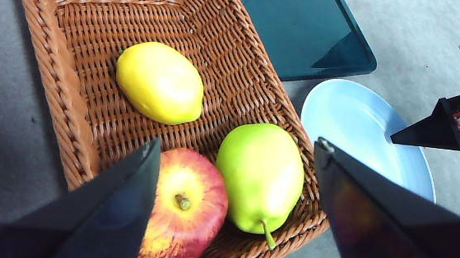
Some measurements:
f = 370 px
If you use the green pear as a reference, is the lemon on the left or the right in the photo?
left
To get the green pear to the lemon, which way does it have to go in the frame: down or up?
up
